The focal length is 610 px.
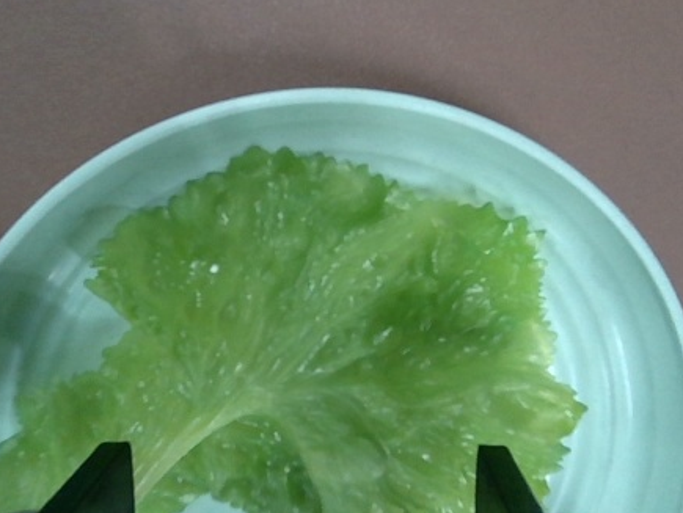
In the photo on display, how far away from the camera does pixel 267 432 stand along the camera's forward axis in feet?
0.509

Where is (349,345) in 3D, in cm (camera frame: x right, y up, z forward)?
(0.2, -2.2, 15.2)

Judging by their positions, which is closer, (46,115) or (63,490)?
(63,490)

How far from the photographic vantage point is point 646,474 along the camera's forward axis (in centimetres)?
17.4

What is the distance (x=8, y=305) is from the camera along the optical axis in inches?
5.76

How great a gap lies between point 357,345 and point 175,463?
0.054 metres

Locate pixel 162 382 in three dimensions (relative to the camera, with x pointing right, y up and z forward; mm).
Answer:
(-44, -31, 151)

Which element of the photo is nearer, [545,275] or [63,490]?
[63,490]

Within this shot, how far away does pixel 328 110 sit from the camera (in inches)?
5.58

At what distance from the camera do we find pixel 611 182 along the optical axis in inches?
6.85

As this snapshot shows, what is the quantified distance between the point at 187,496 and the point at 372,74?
4.82 inches

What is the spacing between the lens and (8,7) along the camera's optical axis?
0.151 m

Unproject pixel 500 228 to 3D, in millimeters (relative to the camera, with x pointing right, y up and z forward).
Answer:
(41, 7, 157)

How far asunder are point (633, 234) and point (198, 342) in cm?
11.4

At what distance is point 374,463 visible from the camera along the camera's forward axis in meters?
0.153

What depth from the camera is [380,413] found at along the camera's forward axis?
15.3 centimetres

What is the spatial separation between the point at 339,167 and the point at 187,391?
67mm

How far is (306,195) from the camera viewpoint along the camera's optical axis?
0.492 feet

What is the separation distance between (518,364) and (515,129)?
6.4 cm

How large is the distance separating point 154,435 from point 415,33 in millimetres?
123
